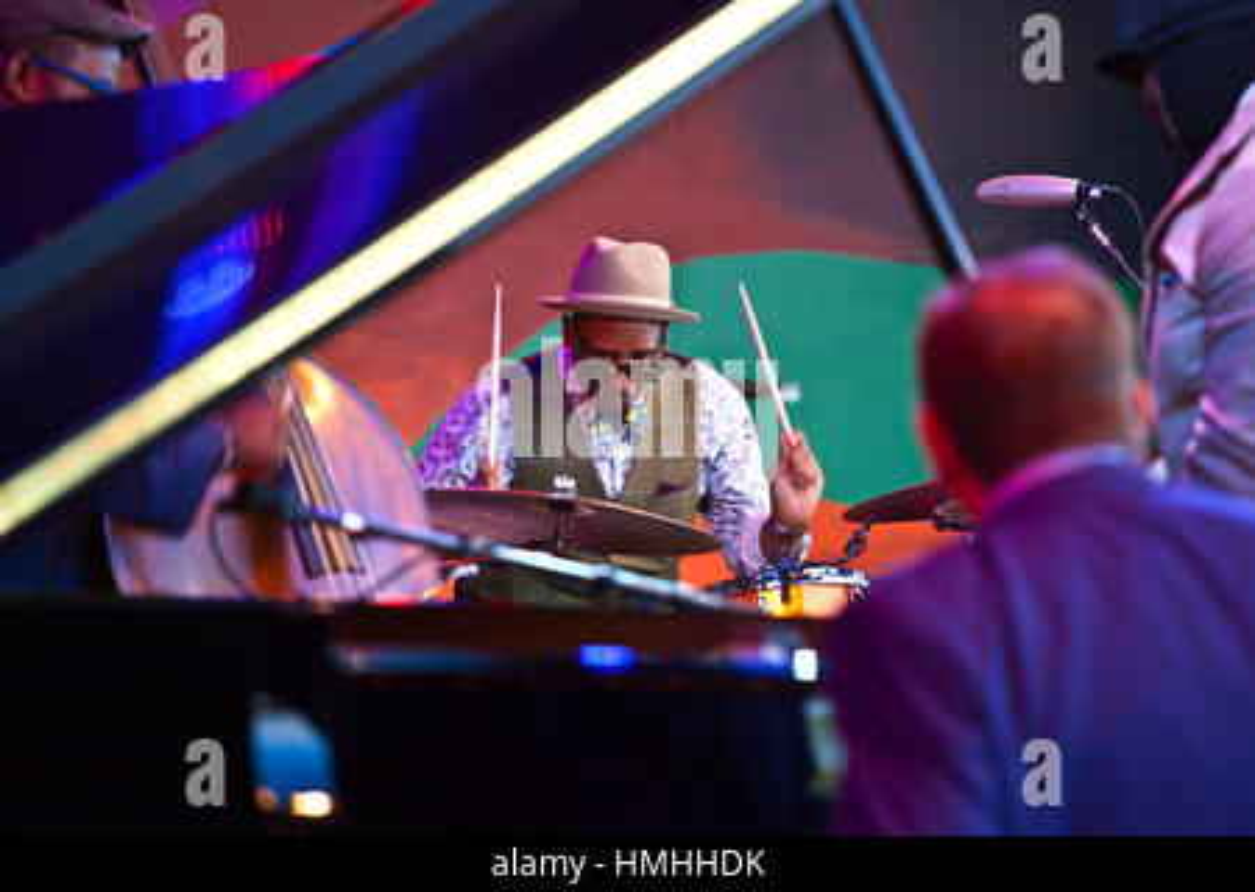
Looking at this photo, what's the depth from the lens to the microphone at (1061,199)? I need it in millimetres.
3804 millimetres
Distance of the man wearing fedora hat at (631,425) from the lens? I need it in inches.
171 inches
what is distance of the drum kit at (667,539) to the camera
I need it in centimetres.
367 centimetres
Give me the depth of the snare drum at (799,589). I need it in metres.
3.80 metres
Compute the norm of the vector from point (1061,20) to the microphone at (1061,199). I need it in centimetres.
178 centimetres
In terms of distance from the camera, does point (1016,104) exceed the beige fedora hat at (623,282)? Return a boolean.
true
